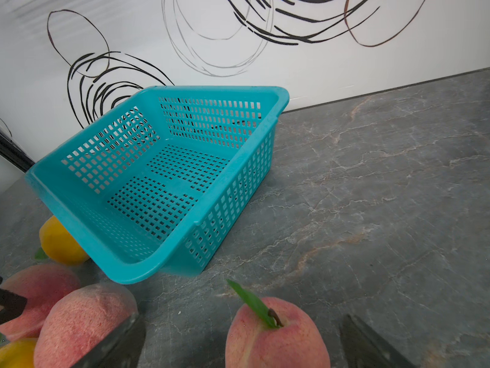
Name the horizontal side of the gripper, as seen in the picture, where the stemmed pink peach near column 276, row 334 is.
right
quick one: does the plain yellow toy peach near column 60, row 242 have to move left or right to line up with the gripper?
right
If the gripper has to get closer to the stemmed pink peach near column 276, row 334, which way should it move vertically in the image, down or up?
down
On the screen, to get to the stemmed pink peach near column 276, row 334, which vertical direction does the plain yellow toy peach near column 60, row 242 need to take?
down
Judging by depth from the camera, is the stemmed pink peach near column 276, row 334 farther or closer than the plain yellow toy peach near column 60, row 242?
closer
